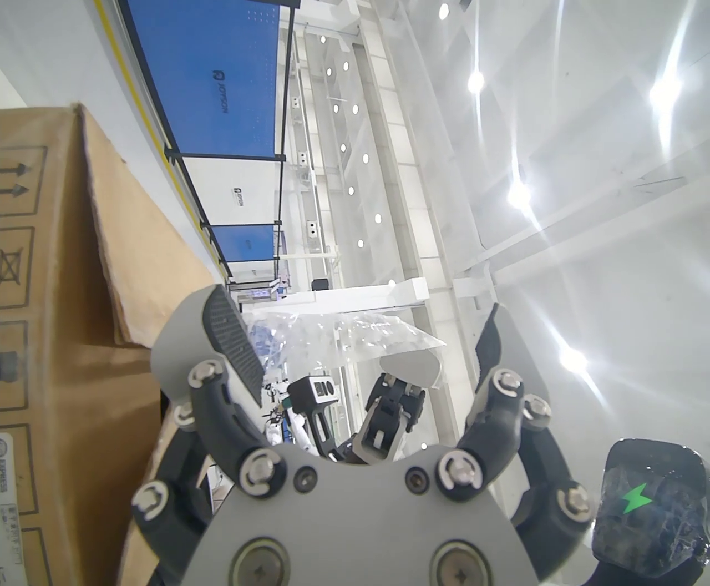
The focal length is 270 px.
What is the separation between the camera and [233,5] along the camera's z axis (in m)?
1.519

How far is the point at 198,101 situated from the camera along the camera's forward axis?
6.831ft

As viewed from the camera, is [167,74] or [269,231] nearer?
[167,74]

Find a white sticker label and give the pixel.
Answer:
(12,482)

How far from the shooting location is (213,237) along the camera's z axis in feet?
13.619

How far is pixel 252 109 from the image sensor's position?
7.389 feet

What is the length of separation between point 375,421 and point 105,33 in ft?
8.303

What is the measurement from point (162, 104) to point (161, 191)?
721 millimetres

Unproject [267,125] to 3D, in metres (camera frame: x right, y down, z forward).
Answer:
(-0.900, -1.579, 2.443)

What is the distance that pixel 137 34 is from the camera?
152.8 cm

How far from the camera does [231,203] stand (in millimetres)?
3453

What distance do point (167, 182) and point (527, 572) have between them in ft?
10.992

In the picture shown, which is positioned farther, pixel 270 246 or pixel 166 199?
pixel 270 246

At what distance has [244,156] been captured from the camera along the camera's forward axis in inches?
108.39

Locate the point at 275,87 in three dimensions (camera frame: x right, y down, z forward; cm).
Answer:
(-72.5, -168.6, 211.3)

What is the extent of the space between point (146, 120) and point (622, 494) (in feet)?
10.526

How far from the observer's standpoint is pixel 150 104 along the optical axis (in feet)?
6.712

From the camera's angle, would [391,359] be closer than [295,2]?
Yes
